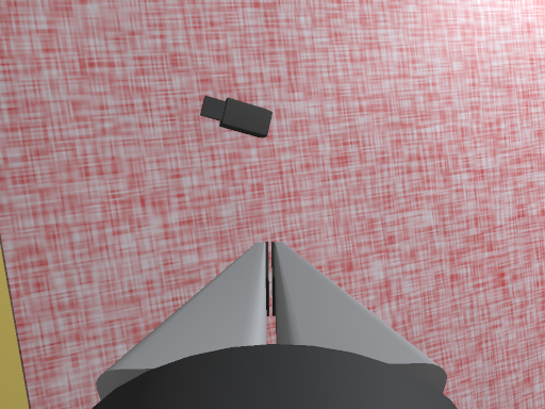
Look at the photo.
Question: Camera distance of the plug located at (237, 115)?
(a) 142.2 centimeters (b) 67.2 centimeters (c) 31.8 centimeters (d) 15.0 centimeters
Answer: c

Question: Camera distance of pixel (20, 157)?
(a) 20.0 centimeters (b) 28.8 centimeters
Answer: b

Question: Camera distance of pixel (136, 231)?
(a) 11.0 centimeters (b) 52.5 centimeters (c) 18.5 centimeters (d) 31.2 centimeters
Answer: d

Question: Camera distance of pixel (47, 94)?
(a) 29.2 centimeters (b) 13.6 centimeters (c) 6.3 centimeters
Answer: a

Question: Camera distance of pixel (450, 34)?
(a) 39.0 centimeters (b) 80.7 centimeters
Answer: a

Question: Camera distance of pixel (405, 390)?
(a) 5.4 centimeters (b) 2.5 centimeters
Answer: a

